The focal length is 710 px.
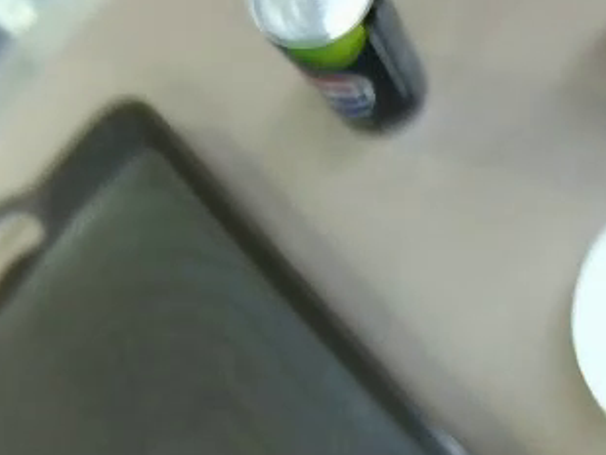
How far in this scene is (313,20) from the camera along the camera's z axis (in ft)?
0.846

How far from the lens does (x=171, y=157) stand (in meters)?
0.397

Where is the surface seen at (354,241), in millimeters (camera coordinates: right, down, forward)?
(26, 7, 357)

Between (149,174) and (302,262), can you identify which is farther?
(149,174)

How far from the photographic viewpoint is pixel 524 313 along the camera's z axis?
32.2 centimetres

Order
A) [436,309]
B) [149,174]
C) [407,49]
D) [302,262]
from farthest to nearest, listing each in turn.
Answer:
[149,174]
[302,262]
[436,309]
[407,49]

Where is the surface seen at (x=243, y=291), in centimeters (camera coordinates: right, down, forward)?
(-3.2, 3.4, 37.1)

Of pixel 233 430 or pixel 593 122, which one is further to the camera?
pixel 233 430

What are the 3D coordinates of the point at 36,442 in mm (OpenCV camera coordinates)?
(-168, 130, 405)

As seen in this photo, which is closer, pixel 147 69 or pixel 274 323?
pixel 274 323

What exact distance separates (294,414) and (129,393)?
0.328 ft

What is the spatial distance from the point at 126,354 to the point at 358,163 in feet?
0.552

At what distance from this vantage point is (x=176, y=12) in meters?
0.422

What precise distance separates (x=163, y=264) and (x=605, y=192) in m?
0.237

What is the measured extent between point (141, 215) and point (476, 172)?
18.9 centimetres

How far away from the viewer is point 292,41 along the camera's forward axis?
260mm

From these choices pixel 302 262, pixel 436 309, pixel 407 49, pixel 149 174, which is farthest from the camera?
pixel 149 174

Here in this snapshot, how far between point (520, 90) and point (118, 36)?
253 millimetres

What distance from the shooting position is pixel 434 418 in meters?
0.329

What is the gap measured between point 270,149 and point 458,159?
10.2cm

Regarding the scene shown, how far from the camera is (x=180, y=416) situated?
37.2 centimetres

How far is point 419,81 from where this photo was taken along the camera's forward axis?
1.108 feet

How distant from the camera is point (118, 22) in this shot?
0.438 meters
